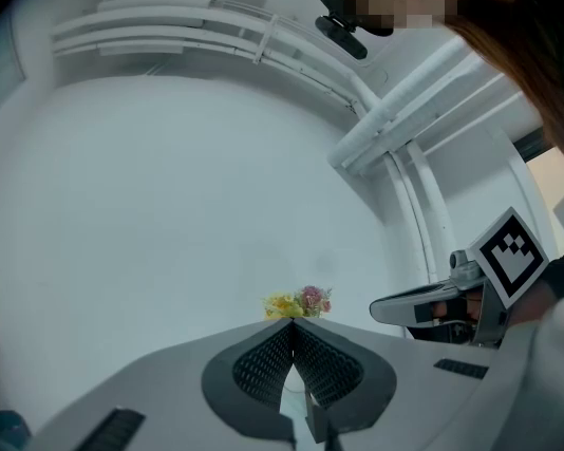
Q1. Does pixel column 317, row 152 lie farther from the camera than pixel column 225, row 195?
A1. yes

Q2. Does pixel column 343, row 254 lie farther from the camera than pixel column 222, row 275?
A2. yes

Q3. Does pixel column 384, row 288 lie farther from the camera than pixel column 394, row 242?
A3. no

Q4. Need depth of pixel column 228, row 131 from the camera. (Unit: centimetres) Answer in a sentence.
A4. In camera coordinates, pixel column 228, row 131 has a depth of 87.1 cm.

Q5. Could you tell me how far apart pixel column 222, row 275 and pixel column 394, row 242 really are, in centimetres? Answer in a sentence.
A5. A string stretched from pixel column 222, row 275 to pixel column 394, row 242 would measure 126.6 cm.

